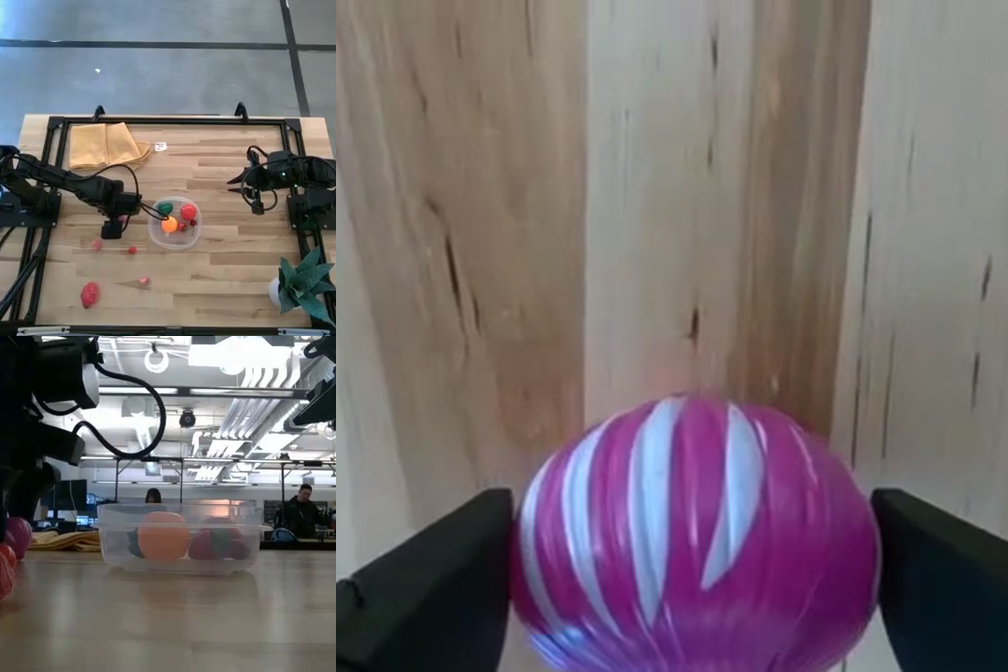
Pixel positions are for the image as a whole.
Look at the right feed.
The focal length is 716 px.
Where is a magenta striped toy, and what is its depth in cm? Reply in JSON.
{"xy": [694, 558], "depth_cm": 8.5}
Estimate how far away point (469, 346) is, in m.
0.12
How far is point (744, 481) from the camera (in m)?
0.09
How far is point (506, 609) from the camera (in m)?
0.10
